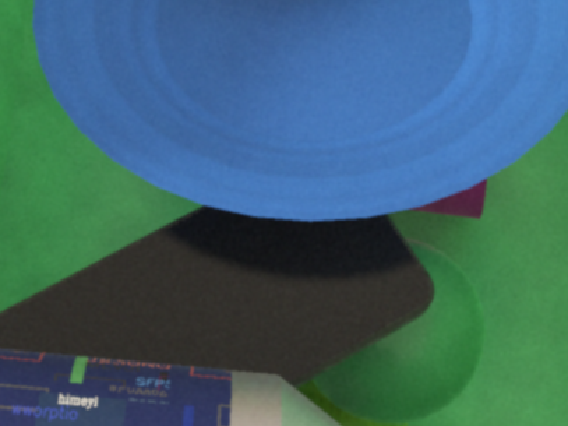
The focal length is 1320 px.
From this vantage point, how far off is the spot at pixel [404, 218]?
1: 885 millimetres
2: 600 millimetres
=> 2: 600 millimetres
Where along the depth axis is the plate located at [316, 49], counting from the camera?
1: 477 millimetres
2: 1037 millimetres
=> 1: 477 millimetres
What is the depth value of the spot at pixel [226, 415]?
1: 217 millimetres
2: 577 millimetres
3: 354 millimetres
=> 3: 354 millimetres
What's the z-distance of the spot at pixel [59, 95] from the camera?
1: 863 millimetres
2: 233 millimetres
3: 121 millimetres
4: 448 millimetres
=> 4: 448 millimetres
